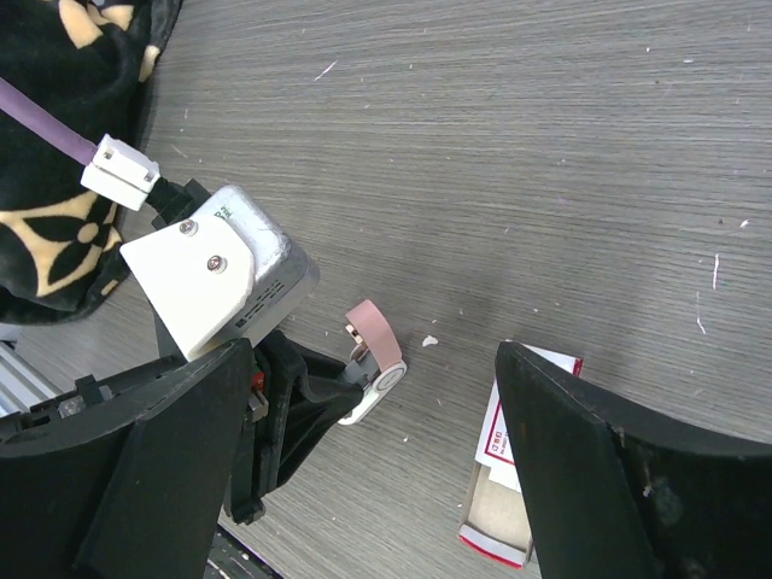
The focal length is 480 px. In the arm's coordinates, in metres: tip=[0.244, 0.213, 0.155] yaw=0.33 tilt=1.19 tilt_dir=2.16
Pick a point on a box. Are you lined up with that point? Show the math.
Box: pixel (495, 527)
Spot straight below the gripper: (514, 377)
Offset right in the image ≈ -0.016 m
Offset up in the image ≈ -0.080 m
Image right, in the arm's axes = (cos(yaw), sin(yaw)) = (cos(0.33), sin(0.33)) = (0.946, 0.324)
Image up, in the arm's axes = (-sin(yaw), cos(yaw)) = (-0.324, 0.946)
Move = offset right × image right + offset up × image up = -0.016 × (0.946, 0.324) + (-0.080) × (-0.324, 0.946) = (0.011, -0.081) m
Target = tip + move = (0.244, 0.213) + (0.011, -0.081) = (0.255, 0.132) m
Distance to move = √(0.011² + (-0.081)²) = 0.082 m
Lined up (within 0.02 m)? 0.082 ≥ 0.02, so no
